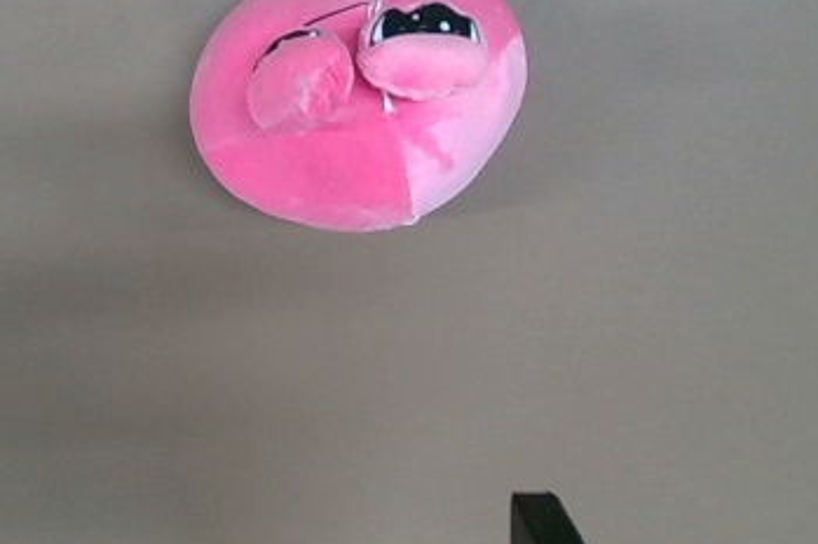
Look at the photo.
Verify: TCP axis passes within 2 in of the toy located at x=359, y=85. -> No
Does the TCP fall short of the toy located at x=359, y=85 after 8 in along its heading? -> Yes
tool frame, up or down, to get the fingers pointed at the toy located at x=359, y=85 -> Up
